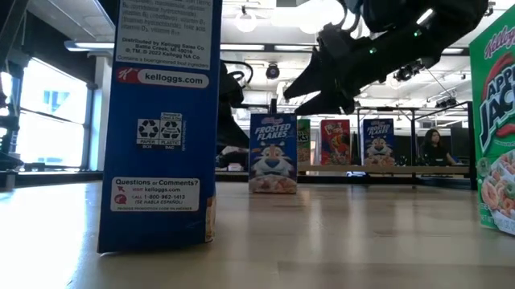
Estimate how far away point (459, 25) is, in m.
0.353
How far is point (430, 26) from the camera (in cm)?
37.4
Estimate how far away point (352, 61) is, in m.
0.327
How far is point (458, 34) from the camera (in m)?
0.358
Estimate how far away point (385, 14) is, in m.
0.364
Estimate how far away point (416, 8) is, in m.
0.370
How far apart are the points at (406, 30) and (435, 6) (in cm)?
4.4
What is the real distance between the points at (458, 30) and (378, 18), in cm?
10.6
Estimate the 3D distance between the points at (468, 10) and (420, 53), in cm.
7.2
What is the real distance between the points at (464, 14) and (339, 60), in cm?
18.9
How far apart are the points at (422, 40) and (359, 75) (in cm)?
9.0
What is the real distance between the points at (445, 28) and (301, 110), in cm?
22.7
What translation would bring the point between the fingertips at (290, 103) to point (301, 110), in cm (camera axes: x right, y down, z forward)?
2.1, 0.7, 2.6
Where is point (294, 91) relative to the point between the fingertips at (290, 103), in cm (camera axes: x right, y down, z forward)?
0.0, -1.1, -4.4
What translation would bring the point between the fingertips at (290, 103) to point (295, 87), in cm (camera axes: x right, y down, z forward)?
0.1, -1.7, -4.4
